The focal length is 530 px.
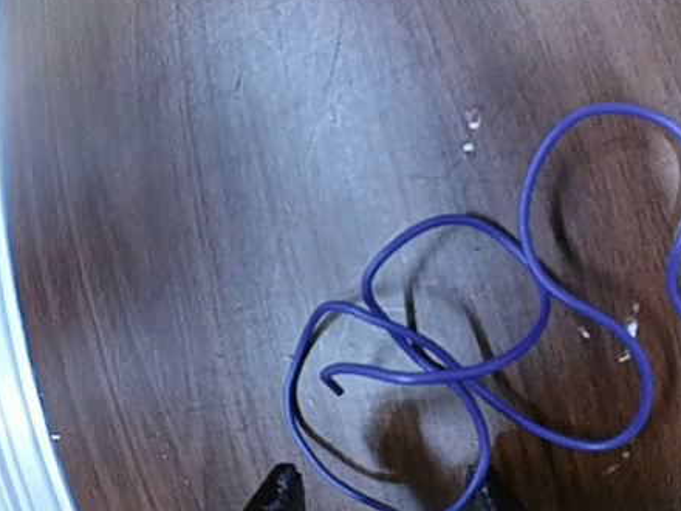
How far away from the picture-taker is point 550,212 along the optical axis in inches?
3.53

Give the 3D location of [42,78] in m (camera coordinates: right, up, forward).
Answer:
(-0.113, 0.064, 0.168)

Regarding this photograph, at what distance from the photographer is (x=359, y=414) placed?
0.11m

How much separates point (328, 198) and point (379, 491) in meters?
0.07

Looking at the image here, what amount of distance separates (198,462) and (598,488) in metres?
0.10

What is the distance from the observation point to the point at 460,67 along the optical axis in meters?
0.10

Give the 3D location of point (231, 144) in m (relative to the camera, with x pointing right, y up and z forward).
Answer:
(-0.027, 0.026, 0.123)

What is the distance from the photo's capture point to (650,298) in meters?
0.08

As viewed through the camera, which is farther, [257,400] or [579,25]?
[257,400]

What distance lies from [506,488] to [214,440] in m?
0.08

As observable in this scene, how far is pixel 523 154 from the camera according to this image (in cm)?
9.1

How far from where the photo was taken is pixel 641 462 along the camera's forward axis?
0.273 feet

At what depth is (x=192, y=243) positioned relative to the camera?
5.17 inches

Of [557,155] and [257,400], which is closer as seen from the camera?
[557,155]

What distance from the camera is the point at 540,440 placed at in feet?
0.30

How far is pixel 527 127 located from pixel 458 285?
0.107 ft

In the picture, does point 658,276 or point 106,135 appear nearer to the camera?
point 658,276

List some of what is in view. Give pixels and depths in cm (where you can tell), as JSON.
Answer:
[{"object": "dark blue cable", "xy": [613, 110]}, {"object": "table", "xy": [183, 75], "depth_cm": 13.0}]
